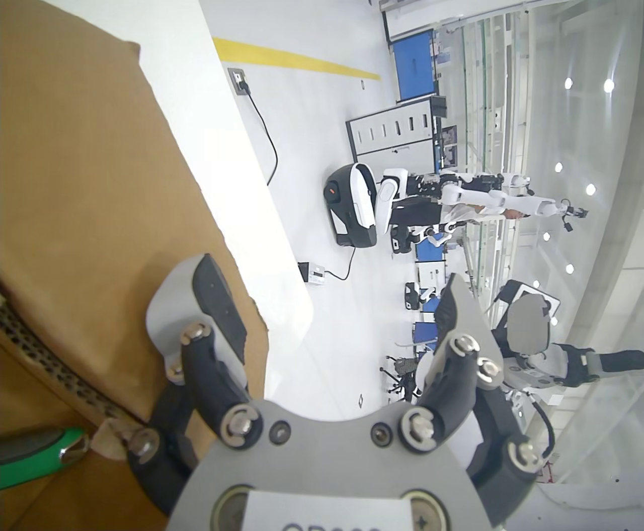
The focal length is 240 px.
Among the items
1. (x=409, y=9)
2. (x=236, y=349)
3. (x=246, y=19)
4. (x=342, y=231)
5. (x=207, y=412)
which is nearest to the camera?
(x=207, y=412)

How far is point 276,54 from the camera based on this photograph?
60.52 inches

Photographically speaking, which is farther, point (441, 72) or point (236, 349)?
point (441, 72)

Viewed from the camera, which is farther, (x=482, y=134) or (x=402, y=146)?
(x=482, y=134)

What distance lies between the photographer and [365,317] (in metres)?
3.04

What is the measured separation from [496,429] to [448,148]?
687.6cm

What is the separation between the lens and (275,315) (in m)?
0.41

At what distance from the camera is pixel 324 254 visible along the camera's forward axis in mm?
2109

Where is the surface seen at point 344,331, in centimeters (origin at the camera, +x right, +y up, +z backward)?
(16.0, -68.9, -249.5)

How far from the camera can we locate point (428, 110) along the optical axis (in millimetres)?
2299

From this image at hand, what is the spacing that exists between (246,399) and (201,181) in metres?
0.29

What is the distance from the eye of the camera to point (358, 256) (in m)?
2.92

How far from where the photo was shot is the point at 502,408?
7.1 cm

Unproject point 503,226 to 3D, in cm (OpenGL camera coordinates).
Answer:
(410.0, 91.5, -555.7)

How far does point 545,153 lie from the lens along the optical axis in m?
4.71

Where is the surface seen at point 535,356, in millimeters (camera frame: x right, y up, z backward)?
(215, -96, -241)

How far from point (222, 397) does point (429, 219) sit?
7.868 feet

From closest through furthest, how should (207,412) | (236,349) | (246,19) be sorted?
(207,412)
(236,349)
(246,19)

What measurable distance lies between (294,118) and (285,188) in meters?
0.56

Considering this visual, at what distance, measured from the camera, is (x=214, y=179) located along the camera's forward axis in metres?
0.30

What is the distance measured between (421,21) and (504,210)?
15.868ft

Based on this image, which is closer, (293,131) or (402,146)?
(293,131)

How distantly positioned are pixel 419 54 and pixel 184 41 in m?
6.34
